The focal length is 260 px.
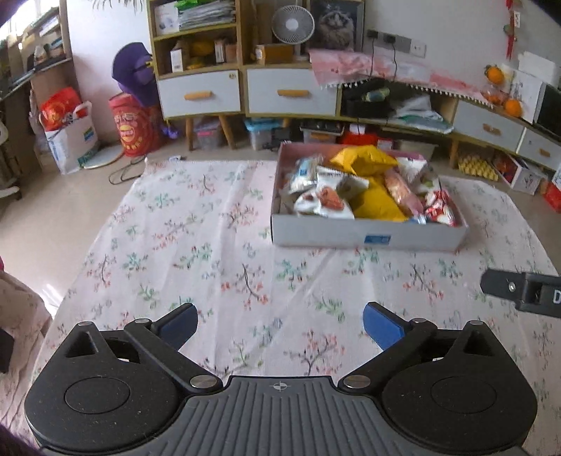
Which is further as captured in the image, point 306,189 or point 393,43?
point 393,43

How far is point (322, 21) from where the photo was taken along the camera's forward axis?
2.842ft

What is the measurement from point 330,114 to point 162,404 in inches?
43.90

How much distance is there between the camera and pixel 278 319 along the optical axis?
0.818 ft

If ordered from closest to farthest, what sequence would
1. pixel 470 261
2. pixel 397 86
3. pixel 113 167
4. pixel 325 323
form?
1. pixel 325 323
2. pixel 470 261
3. pixel 397 86
4. pixel 113 167

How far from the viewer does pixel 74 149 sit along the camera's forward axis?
1092 millimetres

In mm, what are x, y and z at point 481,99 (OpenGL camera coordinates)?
(912, 651, -793)

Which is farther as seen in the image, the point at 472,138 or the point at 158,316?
the point at 472,138

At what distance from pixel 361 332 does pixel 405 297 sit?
0.217ft

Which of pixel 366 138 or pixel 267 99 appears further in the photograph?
pixel 366 138

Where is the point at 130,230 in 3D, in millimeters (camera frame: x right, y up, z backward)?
(-222, 17, -339)

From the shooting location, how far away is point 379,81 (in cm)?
84.9

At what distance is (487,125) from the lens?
863mm

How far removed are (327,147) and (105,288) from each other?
395 millimetres

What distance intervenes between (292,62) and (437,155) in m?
0.880

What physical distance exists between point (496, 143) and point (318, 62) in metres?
0.965

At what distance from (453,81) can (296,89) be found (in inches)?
28.68

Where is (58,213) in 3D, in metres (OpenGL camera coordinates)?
(-1.091, 0.141, -0.922)

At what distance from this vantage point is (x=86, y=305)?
0.249m

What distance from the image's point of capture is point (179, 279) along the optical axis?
11.14 inches

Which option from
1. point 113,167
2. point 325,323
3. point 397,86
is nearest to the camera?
point 325,323

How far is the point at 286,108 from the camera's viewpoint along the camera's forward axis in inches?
38.40

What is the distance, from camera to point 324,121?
3.412ft
